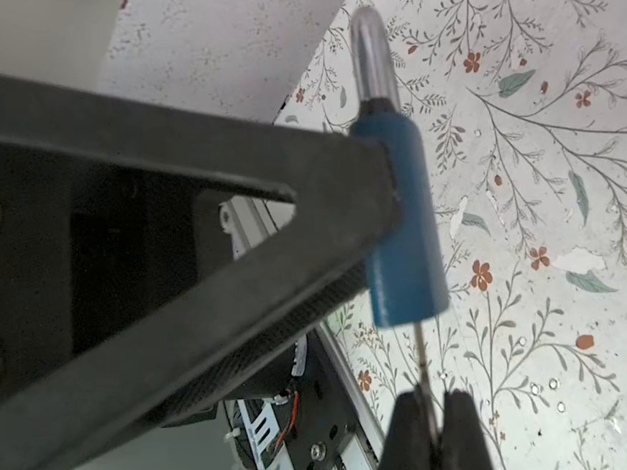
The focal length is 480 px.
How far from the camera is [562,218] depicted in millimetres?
283

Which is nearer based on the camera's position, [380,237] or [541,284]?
[380,237]

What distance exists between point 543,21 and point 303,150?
1.042 feet

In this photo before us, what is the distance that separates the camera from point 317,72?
55.1 cm

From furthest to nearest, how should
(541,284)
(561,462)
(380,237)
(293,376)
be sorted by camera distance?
(293,376), (541,284), (561,462), (380,237)

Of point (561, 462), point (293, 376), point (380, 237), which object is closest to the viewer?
point (380, 237)

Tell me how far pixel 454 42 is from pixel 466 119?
0.074m

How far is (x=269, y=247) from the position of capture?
0.084 metres

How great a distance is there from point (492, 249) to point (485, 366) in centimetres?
7.1

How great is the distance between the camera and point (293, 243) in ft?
0.272

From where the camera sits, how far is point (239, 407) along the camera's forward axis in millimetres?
533

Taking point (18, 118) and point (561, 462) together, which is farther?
point (561, 462)

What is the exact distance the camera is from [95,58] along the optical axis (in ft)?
0.503

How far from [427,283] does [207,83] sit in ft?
1.957

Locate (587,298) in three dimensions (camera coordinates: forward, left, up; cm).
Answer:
(26.4, -16.1, -3.7)

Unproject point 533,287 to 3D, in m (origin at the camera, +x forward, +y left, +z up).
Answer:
(0.294, -0.141, -0.033)

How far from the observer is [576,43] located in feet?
0.952

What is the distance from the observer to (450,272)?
351mm

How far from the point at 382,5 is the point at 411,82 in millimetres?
115

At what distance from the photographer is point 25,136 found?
0.291ft

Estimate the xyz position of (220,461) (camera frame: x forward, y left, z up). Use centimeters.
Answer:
(53.9, 7.7, -19.5)

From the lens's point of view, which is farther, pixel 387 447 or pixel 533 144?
pixel 533 144

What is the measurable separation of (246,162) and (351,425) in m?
0.341
